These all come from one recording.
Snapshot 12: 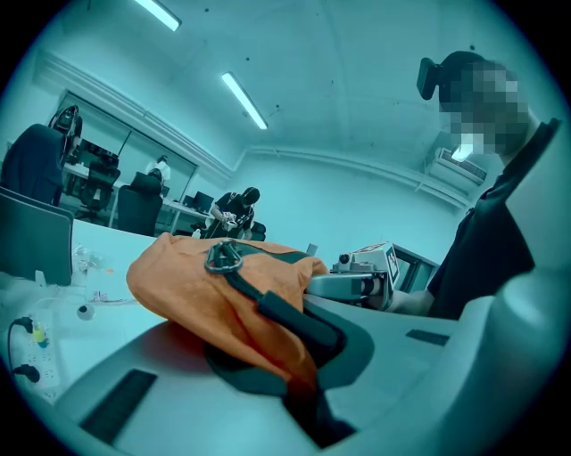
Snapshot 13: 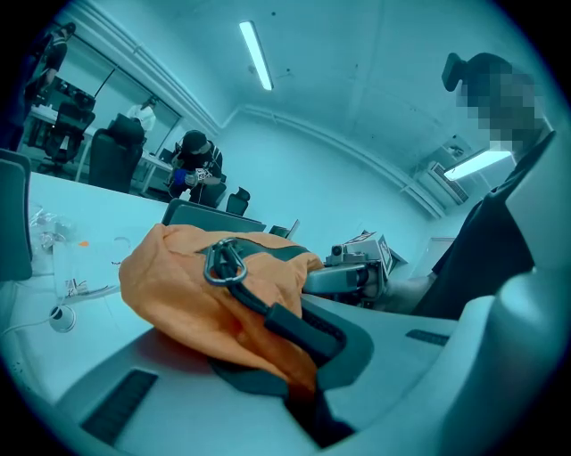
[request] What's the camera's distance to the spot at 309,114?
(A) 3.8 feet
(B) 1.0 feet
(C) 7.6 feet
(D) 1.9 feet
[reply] (C) 7.6 feet
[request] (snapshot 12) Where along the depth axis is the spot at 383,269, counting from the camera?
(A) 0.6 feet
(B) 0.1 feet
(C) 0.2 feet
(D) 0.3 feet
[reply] (A) 0.6 feet
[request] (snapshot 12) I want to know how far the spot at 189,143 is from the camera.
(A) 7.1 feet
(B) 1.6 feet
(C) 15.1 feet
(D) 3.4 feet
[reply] (A) 7.1 feet
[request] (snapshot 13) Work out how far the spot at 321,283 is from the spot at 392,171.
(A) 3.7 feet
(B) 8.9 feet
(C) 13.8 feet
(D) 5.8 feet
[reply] (B) 8.9 feet
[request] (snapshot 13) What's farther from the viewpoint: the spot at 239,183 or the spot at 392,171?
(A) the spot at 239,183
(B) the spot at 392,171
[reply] (A) the spot at 239,183
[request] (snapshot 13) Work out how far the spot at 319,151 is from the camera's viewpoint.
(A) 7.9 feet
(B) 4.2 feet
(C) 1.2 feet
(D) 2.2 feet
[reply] (A) 7.9 feet
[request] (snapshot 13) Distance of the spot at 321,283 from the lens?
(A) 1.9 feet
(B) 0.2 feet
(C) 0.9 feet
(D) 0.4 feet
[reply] (D) 0.4 feet
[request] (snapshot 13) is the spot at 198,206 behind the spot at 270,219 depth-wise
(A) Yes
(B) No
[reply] (B) No
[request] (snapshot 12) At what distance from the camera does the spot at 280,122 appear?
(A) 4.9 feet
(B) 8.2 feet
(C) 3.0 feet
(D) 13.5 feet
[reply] (B) 8.2 feet
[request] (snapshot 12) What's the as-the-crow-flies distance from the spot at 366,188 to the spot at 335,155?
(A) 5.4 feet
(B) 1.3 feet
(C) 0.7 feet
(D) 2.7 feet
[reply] (D) 2.7 feet
